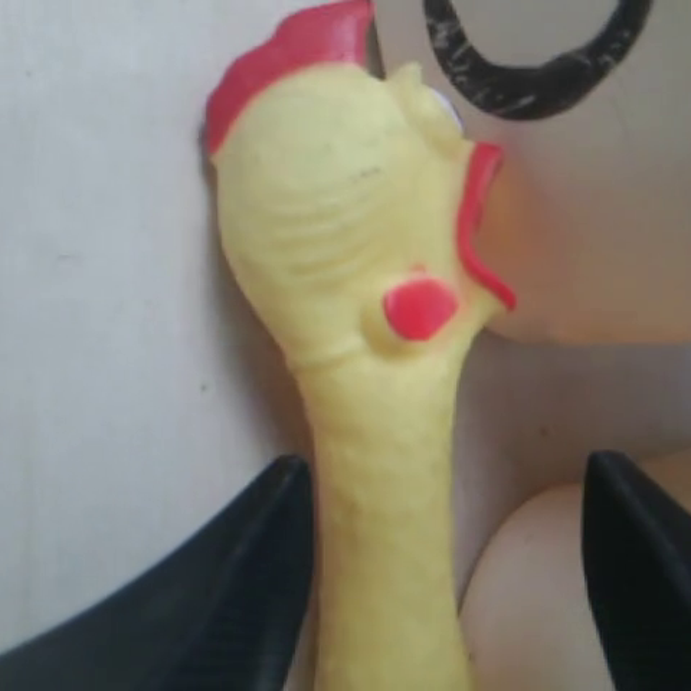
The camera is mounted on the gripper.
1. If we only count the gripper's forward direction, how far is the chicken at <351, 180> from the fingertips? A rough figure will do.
around 3 cm
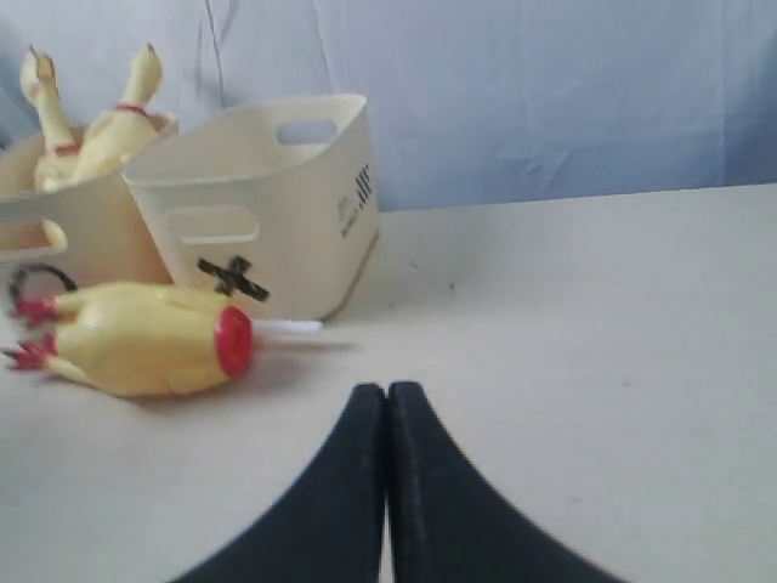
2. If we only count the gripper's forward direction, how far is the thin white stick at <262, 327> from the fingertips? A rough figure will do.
around 36 cm
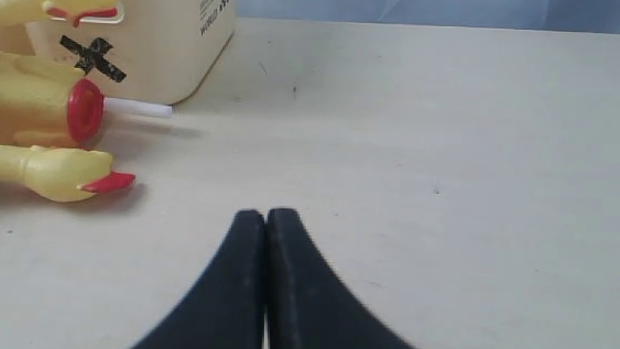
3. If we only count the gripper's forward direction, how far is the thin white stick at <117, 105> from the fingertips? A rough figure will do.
around 37 cm
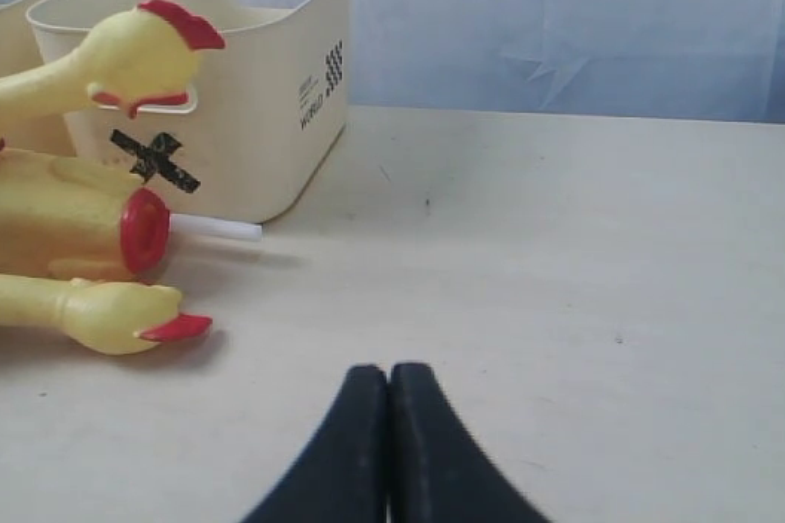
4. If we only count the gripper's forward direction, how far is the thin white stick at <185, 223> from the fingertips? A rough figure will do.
around 37 cm
